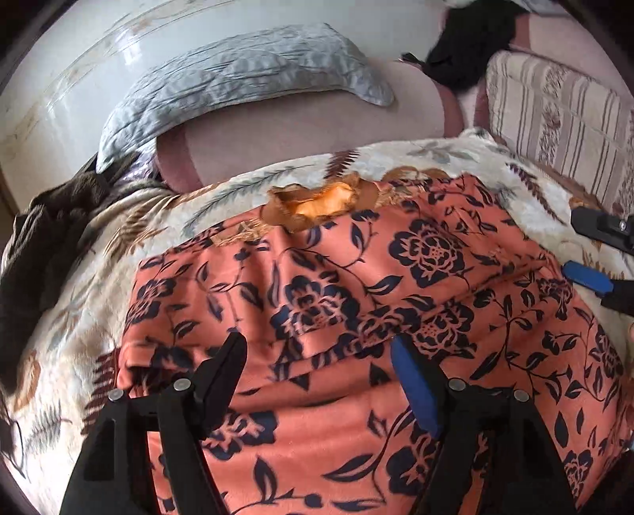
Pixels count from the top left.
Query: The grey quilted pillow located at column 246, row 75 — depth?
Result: About 30.9 centimetres from the camera.
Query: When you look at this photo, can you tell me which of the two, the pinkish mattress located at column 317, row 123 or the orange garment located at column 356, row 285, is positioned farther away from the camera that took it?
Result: Looks like the pinkish mattress.
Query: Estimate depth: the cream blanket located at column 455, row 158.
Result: Estimated at 42.8 centimetres.
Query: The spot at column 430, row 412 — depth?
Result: 6.5 centimetres from the camera.
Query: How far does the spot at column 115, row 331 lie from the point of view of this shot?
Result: 23.1 centimetres, roughly.
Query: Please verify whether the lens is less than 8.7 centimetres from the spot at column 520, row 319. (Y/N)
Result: N
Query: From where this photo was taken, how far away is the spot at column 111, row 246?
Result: I'd say 35.9 centimetres.
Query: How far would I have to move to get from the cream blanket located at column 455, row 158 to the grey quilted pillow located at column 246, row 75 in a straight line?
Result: I'd say 45.5 centimetres.
